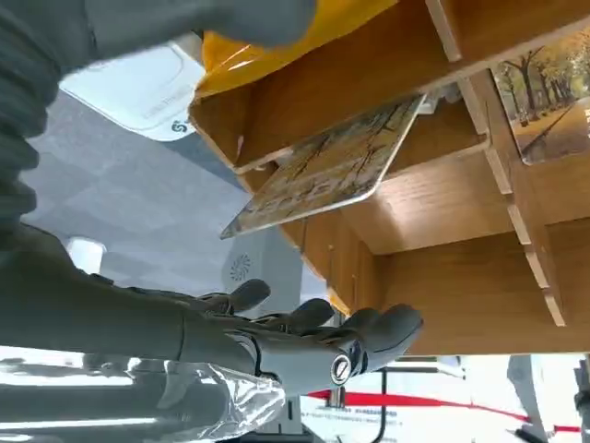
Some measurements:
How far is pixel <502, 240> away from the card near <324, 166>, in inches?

Roughly 5.3 inches.

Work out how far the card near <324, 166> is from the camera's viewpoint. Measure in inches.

Roughly 4.6 inches.

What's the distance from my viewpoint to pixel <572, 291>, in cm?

Roughly 17.1 centimetres.

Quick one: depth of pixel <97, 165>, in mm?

Roughly 1835 millimetres.

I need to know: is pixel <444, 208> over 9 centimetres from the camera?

Yes.

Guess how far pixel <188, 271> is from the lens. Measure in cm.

Roughly 299.8 centimetres.

